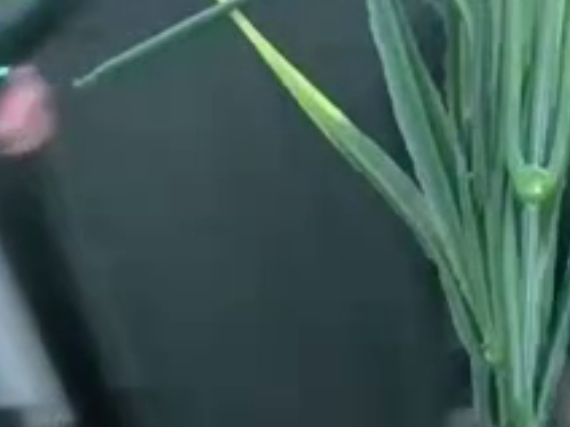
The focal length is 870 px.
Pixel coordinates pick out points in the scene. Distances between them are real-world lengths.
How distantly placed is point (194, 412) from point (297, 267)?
0.452 metres

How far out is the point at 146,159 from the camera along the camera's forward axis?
213.2cm

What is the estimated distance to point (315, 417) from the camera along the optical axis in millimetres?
2361

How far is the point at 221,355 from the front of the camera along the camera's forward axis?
2226 mm

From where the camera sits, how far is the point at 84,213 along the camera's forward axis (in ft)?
6.810

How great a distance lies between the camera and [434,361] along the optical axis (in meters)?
2.535

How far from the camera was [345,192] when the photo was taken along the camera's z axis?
7.759ft

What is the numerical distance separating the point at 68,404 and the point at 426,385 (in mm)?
1015

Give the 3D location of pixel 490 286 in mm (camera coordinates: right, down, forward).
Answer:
(27, 9, 109)

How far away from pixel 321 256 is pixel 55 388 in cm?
83.7

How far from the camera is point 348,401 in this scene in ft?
7.898

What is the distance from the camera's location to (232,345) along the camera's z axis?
223.5 centimetres

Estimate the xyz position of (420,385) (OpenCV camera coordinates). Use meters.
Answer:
(0.405, 0.510, 2.518)

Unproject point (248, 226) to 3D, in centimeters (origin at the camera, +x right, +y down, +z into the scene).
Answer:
(-8.1, 3.8, 224.1)

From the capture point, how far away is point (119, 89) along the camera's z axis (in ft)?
6.901
